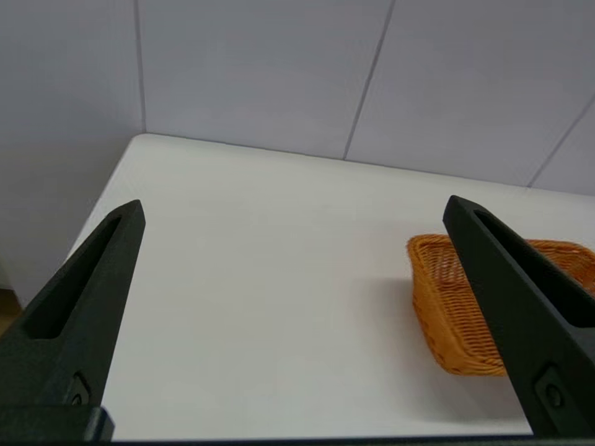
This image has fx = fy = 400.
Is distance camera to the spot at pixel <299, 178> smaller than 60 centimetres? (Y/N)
N
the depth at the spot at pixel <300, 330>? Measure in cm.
around 50.6 centimetres
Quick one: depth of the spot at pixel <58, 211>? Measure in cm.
around 94.9 centimetres
